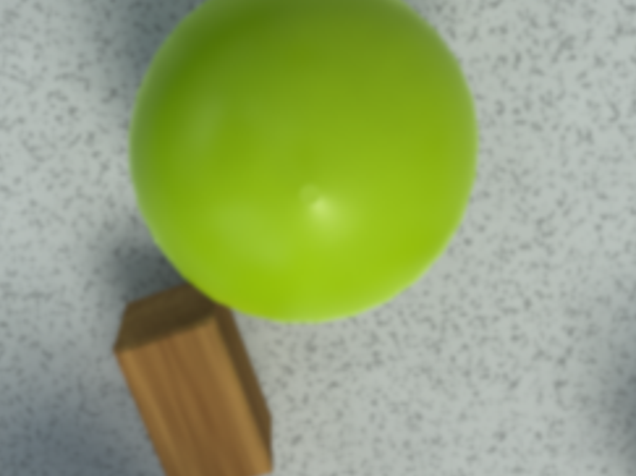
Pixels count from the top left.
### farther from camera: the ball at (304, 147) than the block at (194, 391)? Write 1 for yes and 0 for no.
0

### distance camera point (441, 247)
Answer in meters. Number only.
0.219

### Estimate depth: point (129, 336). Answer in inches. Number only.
9.7

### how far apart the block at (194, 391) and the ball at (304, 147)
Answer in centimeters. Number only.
7.2

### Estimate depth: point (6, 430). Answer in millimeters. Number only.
279

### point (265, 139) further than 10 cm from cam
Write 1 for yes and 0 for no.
1

